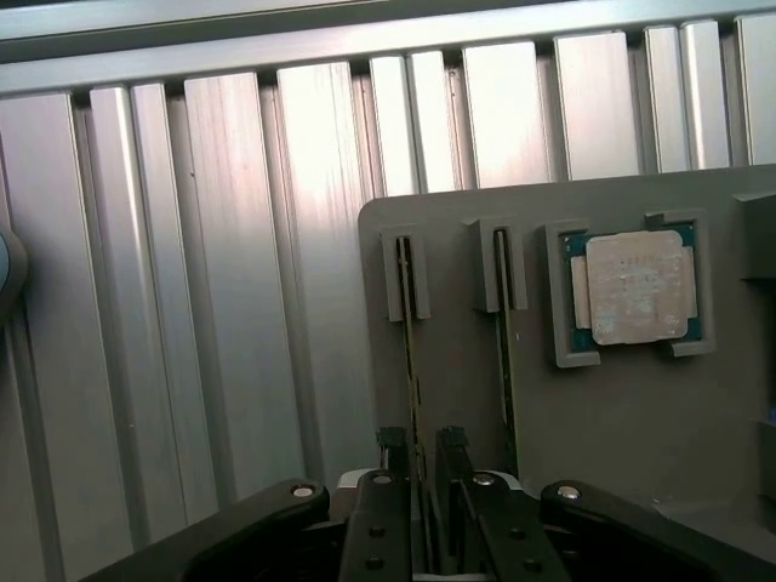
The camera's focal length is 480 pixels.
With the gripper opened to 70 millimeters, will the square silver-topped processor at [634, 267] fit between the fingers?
yes
